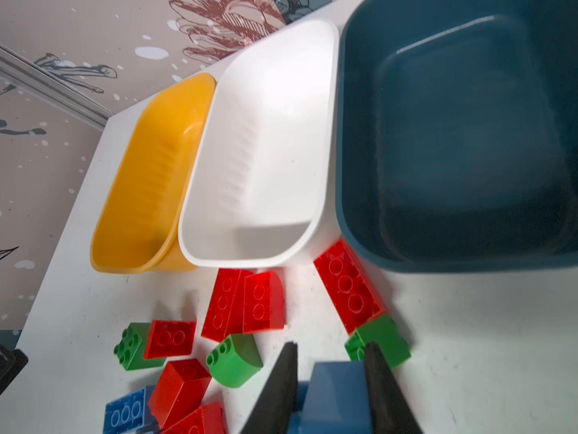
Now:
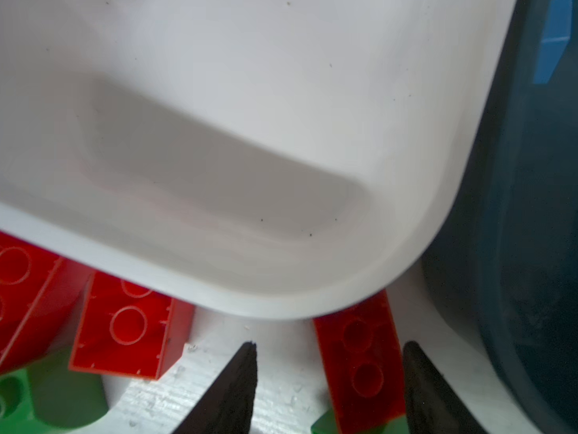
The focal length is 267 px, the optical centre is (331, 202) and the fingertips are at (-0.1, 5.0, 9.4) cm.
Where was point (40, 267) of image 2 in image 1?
[234, 282]
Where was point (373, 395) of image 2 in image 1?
[359, 311]
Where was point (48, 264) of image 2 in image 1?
[235, 281]
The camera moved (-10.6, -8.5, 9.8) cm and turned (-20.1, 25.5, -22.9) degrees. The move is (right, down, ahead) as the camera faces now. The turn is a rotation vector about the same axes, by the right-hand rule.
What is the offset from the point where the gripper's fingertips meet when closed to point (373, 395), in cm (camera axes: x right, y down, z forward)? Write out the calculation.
Same point in image 1: (359, 311)
Lens distortion: small
With the camera's turn undone = (359, 311) rotated by (20.1, -25.5, 22.9) degrees = (213, 195)
Parallax in y = 195 - 395 = -200 px
Pixels from centre = 195 - 202 = -7 px
Depth = (focal length * move down - pixels from centre * move ahead) / parallax = (267 * (-8.5) - (-7) * 9.8) / (-200) = (-2269.5 - (-68.6)) / (-200) = -2200.9 / (-200) = 11.0 cm
Right of the camera: about 1.7 cm
Down from the camera: about 7.5 cm
From the fingertips = (right, down, depth) - fingertips = (1.7, 7.5, 11.0) - (-0.1, 5.0, 9.4) = (1.8, 2.5, 1.6) cm
Between the fingers? no
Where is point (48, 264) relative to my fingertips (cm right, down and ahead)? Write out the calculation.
Same point in image 1: (235, 281)
Lens distortion: small, but non-square pixels can throw off triangulation
Depth by eye: about 10.0 cm
Right of the camera: about -10.7 cm
Down from the camera: about 2.2 cm
From the fingertips = (right, down, depth) - fingertips = (-10.7, 2.2, 10.0) - (-0.1, 5.0, 9.4) = (-10.6, -2.8, 0.6) cm
Between the fingers? no
